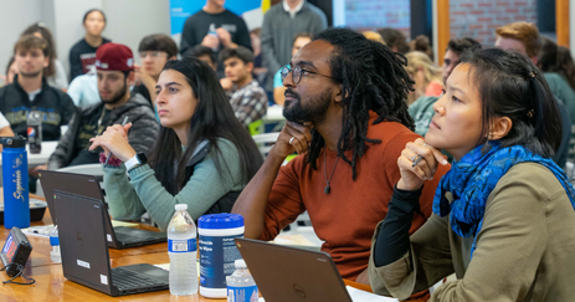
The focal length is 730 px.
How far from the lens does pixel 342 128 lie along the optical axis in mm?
2070

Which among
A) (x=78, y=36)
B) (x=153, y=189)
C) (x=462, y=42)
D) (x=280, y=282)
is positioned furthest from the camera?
(x=78, y=36)

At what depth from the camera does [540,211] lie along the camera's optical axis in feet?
4.58

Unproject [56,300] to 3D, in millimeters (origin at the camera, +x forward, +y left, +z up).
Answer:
(1687, 528, -341)

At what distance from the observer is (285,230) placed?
12.9 ft

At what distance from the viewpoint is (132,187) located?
2.68 m

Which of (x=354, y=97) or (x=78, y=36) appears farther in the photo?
(x=78, y=36)

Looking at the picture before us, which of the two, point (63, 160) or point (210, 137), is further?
point (63, 160)

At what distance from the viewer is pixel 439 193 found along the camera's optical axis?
5.29 ft

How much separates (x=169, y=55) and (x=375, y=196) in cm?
349

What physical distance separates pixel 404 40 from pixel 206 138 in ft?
14.1

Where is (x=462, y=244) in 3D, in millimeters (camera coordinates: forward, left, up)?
(1649, -398, -211)

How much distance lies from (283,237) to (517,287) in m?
2.35

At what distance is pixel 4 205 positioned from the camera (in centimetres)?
258

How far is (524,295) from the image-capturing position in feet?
4.64

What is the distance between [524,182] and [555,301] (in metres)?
0.26

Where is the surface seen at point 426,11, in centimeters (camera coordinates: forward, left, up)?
(813, -156, 156)

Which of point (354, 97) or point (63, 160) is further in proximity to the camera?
point (63, 160)

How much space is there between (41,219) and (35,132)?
1.82 meters

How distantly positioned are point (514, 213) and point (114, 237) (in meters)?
1.26

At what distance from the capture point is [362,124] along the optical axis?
2.06 meters

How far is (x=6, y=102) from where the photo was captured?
5.34 m

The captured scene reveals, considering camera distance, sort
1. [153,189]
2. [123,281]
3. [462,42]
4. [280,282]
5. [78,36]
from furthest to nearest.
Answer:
[78,36], [462,42], [153,189], [123,281], [280,282]
